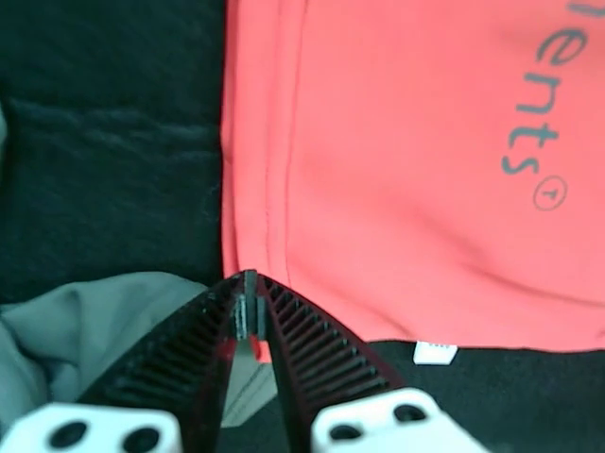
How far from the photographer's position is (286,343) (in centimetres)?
9.9

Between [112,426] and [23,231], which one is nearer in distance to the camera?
[112,426]

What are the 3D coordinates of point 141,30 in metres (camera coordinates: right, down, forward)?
(-0.056, -0.066, 0.149)

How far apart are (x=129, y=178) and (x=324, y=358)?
0.109 meters

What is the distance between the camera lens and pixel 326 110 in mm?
150

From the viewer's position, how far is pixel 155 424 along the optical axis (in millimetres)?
71

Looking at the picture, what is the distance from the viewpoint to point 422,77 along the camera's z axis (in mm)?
153

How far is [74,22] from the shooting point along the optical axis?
14.9 centimetres

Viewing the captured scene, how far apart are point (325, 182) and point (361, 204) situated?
17 mm

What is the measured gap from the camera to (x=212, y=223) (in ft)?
0.547

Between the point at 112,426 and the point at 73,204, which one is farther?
the point at 73,204

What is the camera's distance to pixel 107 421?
7.1cm

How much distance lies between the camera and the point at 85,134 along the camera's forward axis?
6.27 inches

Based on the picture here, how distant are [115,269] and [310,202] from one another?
8.4 centimetres

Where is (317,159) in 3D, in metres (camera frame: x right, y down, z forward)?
(0.006, -0.022, 0.153)

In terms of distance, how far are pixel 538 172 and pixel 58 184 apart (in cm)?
19.1

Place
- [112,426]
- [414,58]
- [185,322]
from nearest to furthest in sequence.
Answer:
1. [112,426]
2. [185,322]
3. [414,58]

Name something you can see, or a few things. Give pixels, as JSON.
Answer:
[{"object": "small white tag", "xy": [435, 353]}, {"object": "red shirt", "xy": [397, 188]}]
